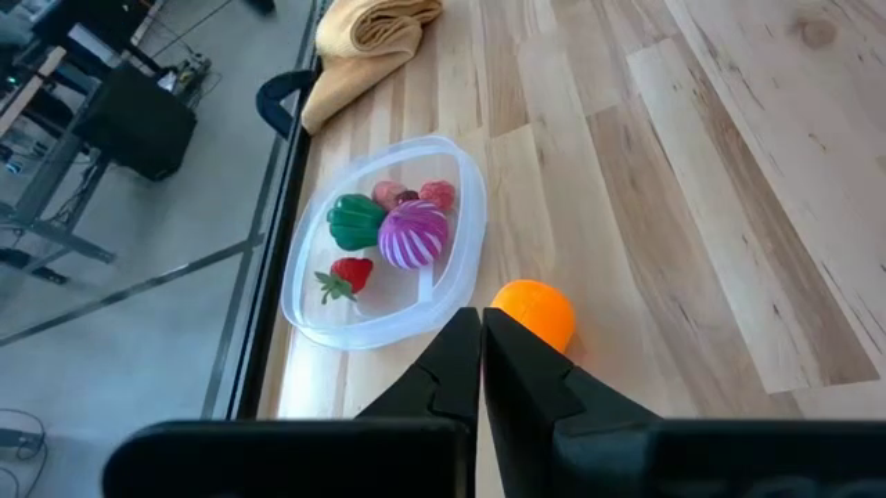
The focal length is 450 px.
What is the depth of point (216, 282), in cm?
218.6
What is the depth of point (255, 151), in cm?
266.0
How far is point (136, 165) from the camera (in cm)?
297.0
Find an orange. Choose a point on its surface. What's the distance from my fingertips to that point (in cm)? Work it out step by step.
Where the fingertips would meet: pixel (488, 331), depth ≈ 11.0 cm
Orange: pixel (533, 311), depth ≈ 25.9 cm
Ahead = object depth - fingertip depth = 25.9 - 11.0 = 14.9 cm
Right of the fingertips ≈ 4.0 cm
Down from the fingertips ≈ 1.5 cm
Total distance = √(ahead² + right² + down²) = √(14.9² + 4.0² + 1.5²) = 15.5 cm
